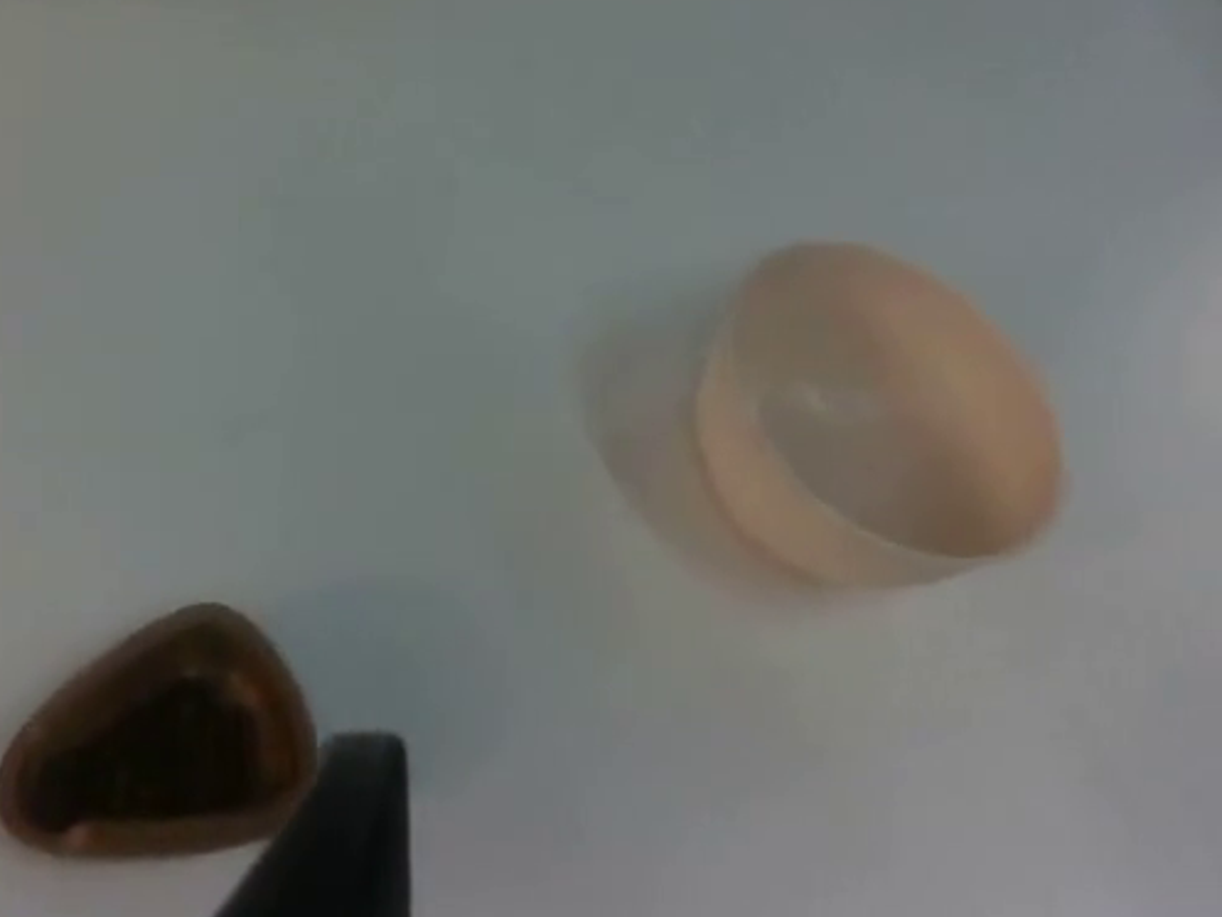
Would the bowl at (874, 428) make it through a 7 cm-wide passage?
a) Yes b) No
b
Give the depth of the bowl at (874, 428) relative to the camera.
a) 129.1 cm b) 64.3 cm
b
